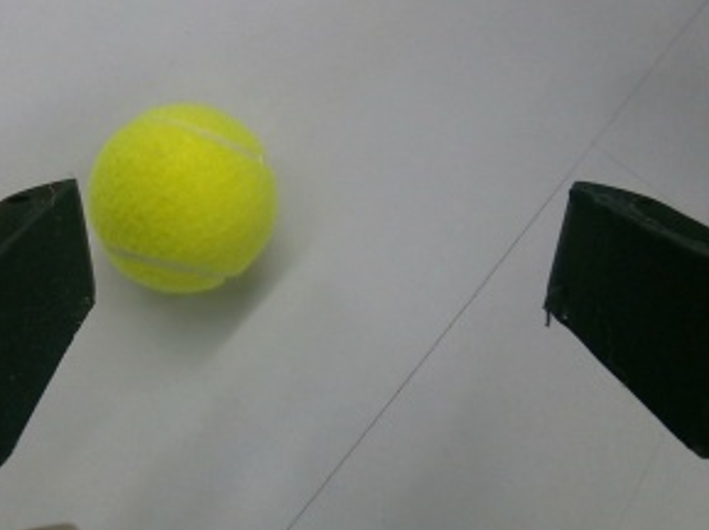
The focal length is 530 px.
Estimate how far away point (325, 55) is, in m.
0.28
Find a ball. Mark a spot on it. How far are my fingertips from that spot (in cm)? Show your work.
Where the fingertips would meet: at (310, 230), depth ≈ 10.8 cm
Ball: at (182, 199), depth ≈ 16.1 cm
Forward = object depth - fingertip depth = 16.1 - 10.8 = 5.3 cm
Right of the fingertips ≈ -3.6 cm
Down from the fingertips ≈ -1.1 cm
Straight-line distance = √(forward² + right² + down²) = √(5.3² + (-3.6)² + (-1.1)²) = 6.5 cm
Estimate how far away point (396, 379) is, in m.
0.21
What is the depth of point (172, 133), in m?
0.17
